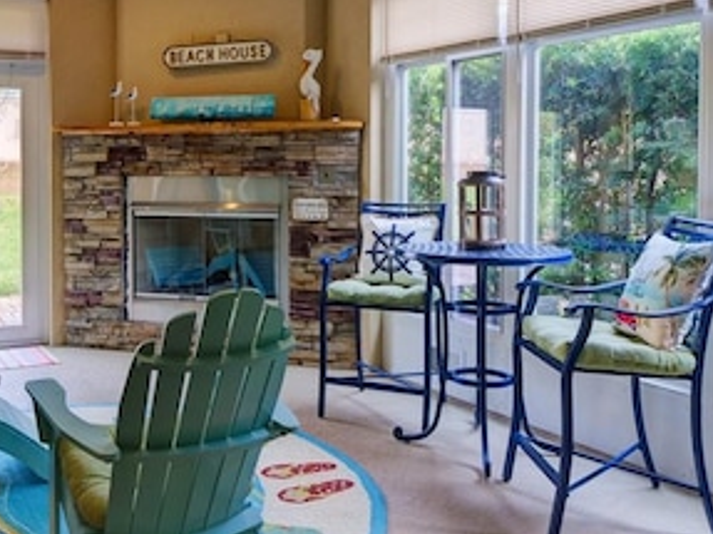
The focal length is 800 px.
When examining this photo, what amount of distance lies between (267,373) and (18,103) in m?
3.96

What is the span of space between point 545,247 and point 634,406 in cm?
82

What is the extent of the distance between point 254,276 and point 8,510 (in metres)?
2.66

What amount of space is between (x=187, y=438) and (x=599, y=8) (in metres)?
2.69

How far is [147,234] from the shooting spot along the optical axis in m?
5.38

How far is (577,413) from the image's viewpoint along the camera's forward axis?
12.8 feet

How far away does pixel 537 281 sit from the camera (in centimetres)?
348

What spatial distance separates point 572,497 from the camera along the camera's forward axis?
333 centimetres

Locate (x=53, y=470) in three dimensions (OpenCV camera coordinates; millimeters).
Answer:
(-876, 584, 2272)

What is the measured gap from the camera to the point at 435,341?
15.3ft

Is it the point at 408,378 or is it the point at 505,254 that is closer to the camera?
the point at 505,254

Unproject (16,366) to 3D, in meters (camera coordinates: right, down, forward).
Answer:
(-2.13, 0.62, 4.82)

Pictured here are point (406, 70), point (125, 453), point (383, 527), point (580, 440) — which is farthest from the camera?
point (406, 70)

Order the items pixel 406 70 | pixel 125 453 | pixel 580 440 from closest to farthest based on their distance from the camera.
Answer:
pixel 125 453 → pixel 580 440 → pixel 406 70

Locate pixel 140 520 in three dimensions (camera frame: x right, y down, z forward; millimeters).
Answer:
(-541, 620, 1994)

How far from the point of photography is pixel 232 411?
2049 mm

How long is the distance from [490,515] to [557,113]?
75.1 inches

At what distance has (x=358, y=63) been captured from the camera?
4.98 metres

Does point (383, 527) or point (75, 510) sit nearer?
point (75, 510)

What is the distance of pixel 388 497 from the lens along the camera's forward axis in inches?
127

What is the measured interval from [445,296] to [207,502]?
218 cm

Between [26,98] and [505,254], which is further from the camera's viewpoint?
[26,98]

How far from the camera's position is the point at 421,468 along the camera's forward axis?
3.55 meters
